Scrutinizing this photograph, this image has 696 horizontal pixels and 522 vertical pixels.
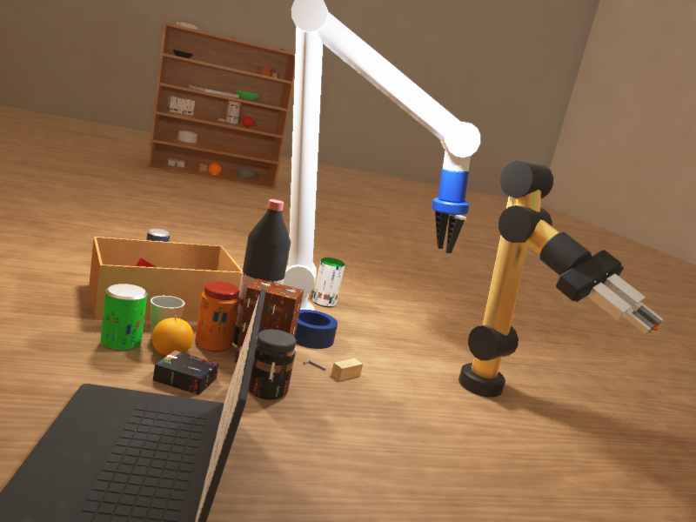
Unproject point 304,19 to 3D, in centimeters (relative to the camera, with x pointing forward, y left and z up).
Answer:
(121.7, 9.0, 50.6)

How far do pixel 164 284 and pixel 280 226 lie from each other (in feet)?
0.946

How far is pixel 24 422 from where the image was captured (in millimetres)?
834

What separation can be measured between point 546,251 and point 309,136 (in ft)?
1.857

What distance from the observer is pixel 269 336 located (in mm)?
1032

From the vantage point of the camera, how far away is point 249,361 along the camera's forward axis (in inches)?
26.51

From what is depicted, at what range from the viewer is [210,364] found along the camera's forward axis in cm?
104.8

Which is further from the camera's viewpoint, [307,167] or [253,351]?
[307,167]

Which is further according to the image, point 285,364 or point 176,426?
point 285,364

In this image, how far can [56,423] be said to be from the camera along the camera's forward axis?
2.716 ft

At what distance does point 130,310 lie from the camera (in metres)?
1.071

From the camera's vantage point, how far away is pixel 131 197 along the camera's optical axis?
2303 mm

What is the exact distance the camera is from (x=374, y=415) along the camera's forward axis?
1.059 metres

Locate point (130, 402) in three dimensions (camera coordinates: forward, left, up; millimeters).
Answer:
(916, 344, -223)

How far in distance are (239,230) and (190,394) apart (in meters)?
1.201

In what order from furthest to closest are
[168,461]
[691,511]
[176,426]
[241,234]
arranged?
[241,234]
[691,511]
[176,426]
[168,461]

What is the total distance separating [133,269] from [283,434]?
49.7 cm

